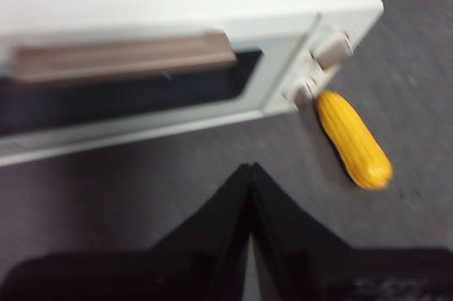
<question>How far away from the fingertips is the yellow corn-like cob (mm)? Number only.</question>
<answer>344</answer>
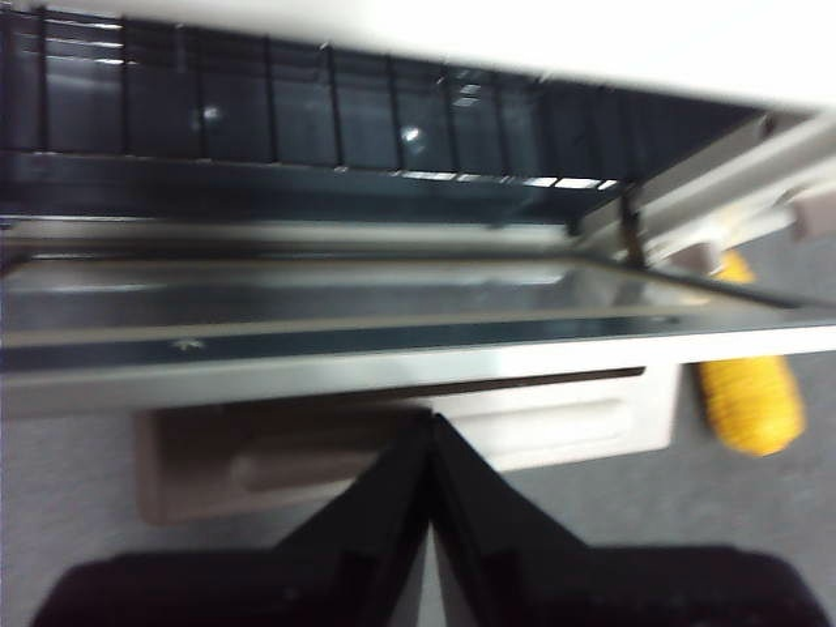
<question>How far away from the fingertips is the yellow corn-like cob (mm)? Number only.</question>
<answer>291</answer>
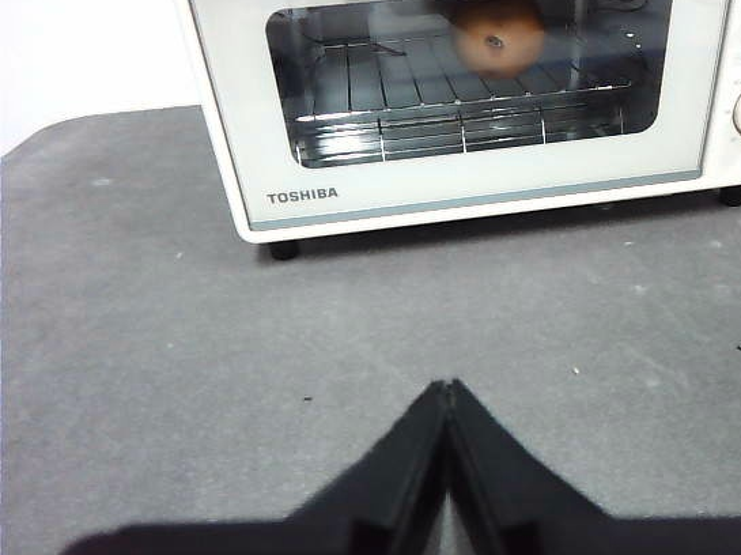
<question>How far away from the fingertips is the tan-orange potato (mm)? Number only.</question>
<answer>271</answer>
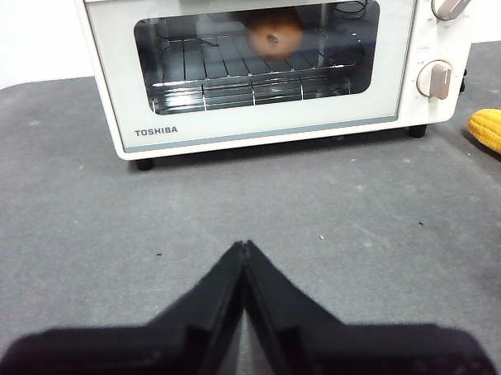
<question>How far away from the fingertips is the yellow corn cob (mm)? Number only.</question>
<answer>392</answer>
